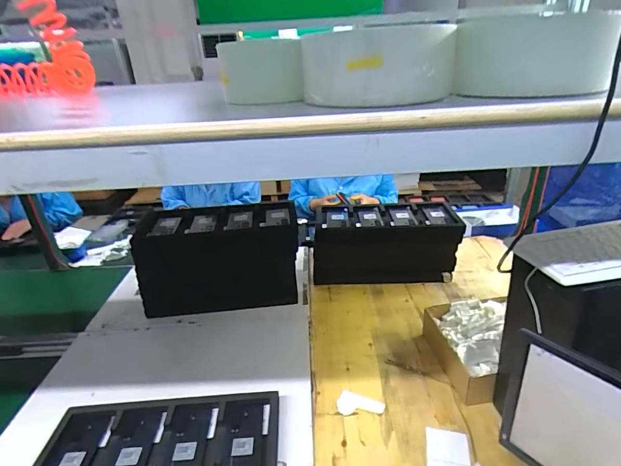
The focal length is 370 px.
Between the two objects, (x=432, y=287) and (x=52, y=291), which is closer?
(x=432, y=287)

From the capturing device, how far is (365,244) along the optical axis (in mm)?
1222

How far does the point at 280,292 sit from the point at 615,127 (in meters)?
0.959

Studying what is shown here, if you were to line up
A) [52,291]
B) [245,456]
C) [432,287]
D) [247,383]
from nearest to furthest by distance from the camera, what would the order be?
1. [245,456]
2. [247,383]
3. [432,287]
4. [52,291]

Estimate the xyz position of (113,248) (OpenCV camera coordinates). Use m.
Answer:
(-0.891, 0.072, 1.673)

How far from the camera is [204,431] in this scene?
2.614ft

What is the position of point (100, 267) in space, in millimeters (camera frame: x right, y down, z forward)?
(-902, 148, 1588)

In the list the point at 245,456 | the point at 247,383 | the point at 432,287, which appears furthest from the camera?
the point at 432,287

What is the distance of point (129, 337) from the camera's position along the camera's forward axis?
1.147 m

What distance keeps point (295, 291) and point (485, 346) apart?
22.35 inches

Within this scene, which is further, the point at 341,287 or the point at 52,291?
the point at 52,291

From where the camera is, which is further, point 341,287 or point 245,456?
point 341,287

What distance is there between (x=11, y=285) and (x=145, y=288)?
0.866 metres

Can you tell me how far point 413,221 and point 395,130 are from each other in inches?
36.07

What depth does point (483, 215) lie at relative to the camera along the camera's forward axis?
1616 mm

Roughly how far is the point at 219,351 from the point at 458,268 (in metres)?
0.861

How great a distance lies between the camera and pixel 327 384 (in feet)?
3.028

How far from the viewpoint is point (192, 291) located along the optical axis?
120.1 cm

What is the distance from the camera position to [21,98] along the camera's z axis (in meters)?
1.079

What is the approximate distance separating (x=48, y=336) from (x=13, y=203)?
3.876ft

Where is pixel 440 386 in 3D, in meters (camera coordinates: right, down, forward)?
(0.313, 0.368, 0.890)

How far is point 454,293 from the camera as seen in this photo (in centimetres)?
123.6

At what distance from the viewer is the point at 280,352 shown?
103.8 centimetres
